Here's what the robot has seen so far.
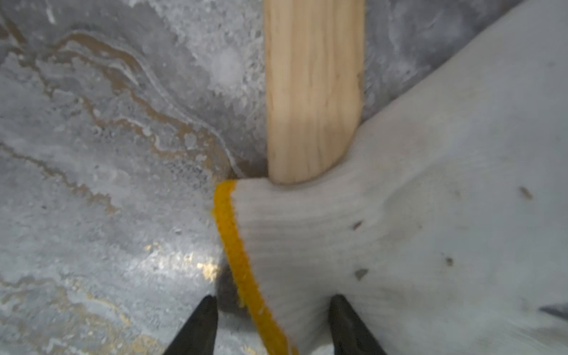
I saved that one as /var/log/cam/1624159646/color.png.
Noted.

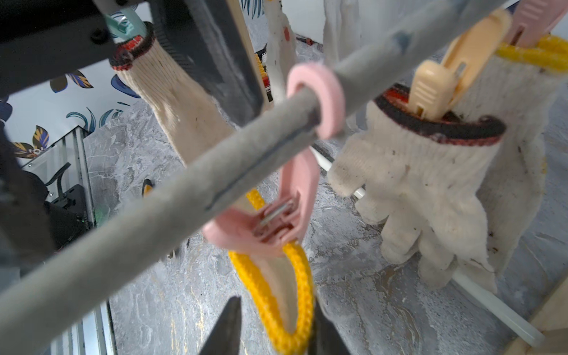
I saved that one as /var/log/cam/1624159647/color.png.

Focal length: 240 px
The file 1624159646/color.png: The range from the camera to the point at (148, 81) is 8 cm.
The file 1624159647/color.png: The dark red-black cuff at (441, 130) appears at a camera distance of 12 cm.
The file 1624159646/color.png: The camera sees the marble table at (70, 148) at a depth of 9 cm.
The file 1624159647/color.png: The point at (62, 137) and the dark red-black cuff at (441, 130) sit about 81 cm from each other.
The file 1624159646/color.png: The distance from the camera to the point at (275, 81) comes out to 8 cm.
